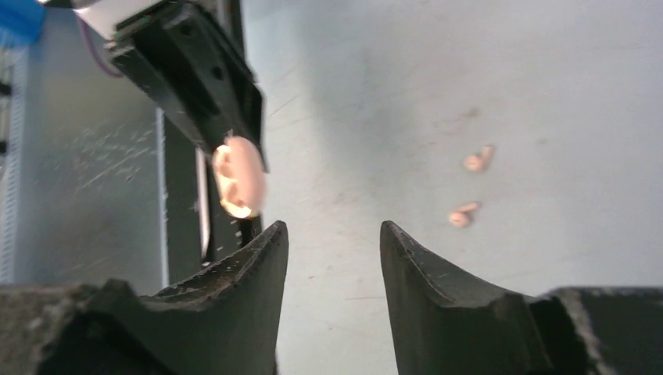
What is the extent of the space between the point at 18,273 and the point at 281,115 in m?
0.543

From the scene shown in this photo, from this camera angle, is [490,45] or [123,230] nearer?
[490,45]

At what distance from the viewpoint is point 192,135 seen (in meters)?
0.251

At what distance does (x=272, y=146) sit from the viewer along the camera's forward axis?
1.429 ft

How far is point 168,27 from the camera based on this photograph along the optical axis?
213 mm

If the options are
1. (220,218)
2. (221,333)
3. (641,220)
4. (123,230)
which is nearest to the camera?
(221,333)

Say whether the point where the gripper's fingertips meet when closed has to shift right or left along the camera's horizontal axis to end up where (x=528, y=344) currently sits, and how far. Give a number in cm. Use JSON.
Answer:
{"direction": "right", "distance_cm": 2.4}

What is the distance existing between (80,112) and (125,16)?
0.477 meters

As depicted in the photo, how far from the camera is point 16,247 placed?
1.906 feet

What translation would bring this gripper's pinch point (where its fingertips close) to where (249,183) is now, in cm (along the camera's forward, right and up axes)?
(7.9, -5.7, 2.1)

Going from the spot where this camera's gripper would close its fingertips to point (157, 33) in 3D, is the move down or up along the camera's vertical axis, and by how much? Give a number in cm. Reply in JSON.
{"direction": "up", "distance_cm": 12.1}

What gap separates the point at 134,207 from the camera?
19.53 inches

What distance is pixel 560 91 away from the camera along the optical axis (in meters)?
0.330

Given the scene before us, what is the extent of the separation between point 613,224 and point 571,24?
20.2 centimetres

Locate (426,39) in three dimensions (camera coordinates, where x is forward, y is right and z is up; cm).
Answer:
(38.7, 10.6, 17.2)

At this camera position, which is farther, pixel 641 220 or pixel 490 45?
pixel 490 45

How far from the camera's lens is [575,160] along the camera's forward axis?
316 millimetres

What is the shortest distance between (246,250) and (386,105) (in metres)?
0.317

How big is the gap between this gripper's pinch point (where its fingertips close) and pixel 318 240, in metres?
0.248

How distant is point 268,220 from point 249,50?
0.807 ft

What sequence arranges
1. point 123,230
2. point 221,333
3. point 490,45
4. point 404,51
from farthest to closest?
point 123,230 > point 404,51 > point 490,45 > point 221,333

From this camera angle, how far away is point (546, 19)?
345 millimetres

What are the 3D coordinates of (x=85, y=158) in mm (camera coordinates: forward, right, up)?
(554, -414, 49)

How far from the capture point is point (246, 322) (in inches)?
3.26

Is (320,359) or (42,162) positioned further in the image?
(42,162)

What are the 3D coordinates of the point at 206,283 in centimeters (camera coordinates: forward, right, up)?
(8.1, -3.1, -2.3)

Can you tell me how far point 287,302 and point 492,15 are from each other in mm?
397
